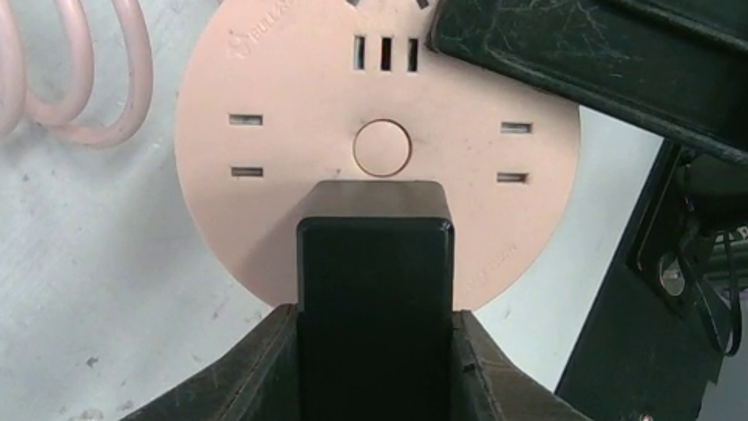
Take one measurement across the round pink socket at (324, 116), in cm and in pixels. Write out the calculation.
Actual size ≈ 9.7 cm
Edge pixels: (178, 113), (578, 123)
Size in pixels = sqrt((578 - 178)^2 + (123 - 113)^2) = 400 px
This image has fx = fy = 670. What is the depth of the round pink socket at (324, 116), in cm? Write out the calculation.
Depth = focal length * actual size / size in pixels = 670 * 9.7 / 400 = 16.2 cm
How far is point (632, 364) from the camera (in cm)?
44.6
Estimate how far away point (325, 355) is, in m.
0.129
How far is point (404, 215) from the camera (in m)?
0.126
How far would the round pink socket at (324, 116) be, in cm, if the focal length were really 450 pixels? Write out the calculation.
Depth = focal length * actual size / size in pixels = 450 * 9.7 / 400 = 10.9 cm
